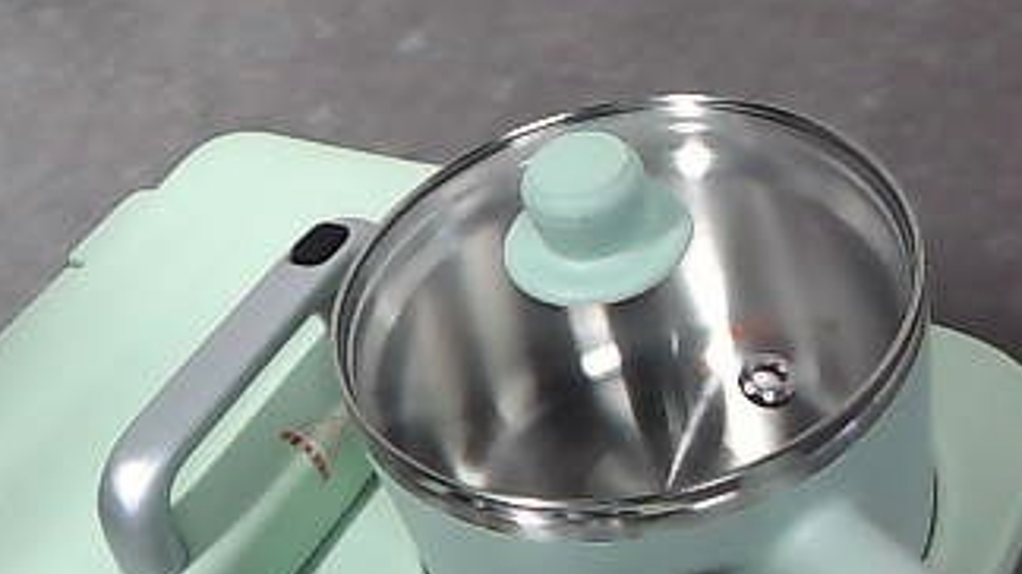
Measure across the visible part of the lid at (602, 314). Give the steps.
Physical size ~ 15.4 cm
Endpoints: (337, 359), (922, 262)
Apparent size = sqrt((922 - 337)**2 + (359 - 262)**2) = 593 px
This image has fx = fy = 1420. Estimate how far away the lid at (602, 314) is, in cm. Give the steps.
Distance = focal length * physical size / apparent size = 1420 * 15.4 / 593 = 36.9 cm
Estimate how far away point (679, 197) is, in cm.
40.6
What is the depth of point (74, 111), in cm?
85.1
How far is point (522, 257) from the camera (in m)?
0.376
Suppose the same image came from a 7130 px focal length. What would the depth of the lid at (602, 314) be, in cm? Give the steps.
Distance = focal length * physical size / apparent size = 7130 * 15.4 / 593 = 185.2 cm
